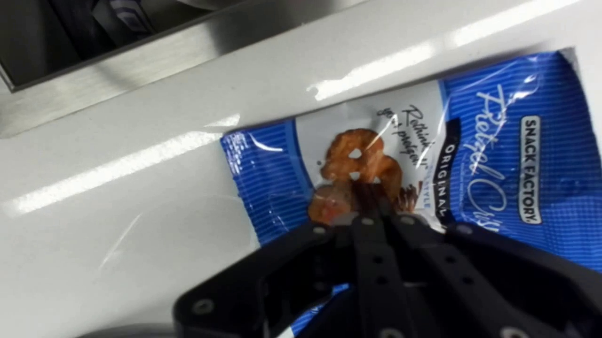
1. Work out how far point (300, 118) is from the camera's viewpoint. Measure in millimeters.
It's about 172 mm away.
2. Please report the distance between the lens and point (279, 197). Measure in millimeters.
I'd say 178 mm.
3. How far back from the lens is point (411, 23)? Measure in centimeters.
Looks like 16.8 cm.
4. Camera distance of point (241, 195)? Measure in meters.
Depth: 0.179 m.
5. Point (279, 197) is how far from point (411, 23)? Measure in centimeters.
About 10.9 cm.
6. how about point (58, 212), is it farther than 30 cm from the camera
No.
